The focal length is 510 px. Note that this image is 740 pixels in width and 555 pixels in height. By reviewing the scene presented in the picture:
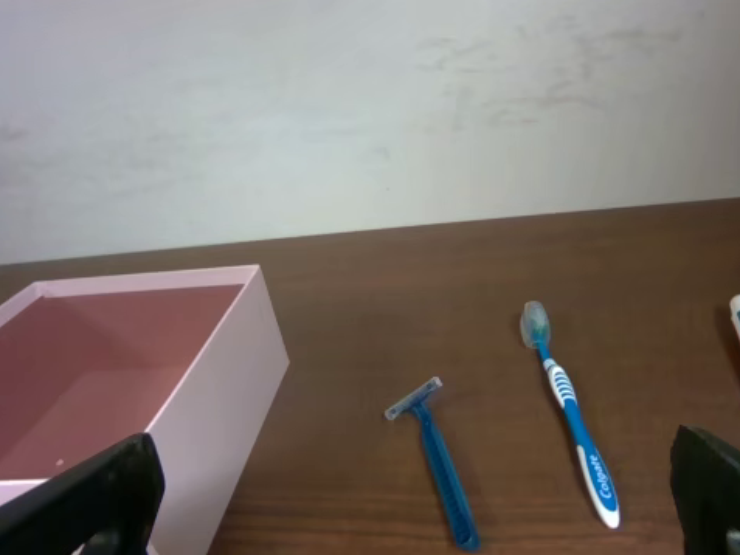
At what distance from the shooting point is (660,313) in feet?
1.291

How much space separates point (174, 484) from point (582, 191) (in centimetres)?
52.4

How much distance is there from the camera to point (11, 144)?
0.660 m

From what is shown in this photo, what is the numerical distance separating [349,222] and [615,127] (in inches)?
13.06

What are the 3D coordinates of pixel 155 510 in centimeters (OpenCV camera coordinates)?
(-4.1, 4.5, 9.9)

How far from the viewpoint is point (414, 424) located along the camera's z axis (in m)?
0.337

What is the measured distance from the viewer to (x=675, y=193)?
57.1 centimetres

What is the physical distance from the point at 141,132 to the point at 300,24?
0.239 metres

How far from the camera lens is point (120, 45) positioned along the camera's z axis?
22.85 inches

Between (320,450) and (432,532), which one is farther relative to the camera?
(320,450)

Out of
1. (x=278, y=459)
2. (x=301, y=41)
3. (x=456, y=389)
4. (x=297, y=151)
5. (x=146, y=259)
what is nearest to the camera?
(x=278, y=459)

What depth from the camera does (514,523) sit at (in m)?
0.262

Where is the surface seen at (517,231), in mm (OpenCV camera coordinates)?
(171, -53, 572)

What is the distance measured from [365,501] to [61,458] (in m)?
0.227

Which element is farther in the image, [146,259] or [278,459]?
[146,259]

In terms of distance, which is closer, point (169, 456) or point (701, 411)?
point (169, 456)

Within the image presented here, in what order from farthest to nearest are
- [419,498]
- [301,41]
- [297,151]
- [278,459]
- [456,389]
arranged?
[297,151], [301,41], [456,389], [278,459], [419,498]

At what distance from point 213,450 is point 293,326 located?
18.2 cm

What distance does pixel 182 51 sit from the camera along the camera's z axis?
1.884 feet

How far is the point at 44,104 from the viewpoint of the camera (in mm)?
627

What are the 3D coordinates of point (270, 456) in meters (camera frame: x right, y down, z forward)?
(-0.065, 0.118, 0.336)

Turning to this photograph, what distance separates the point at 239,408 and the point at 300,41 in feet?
1.333

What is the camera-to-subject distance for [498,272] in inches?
19.65
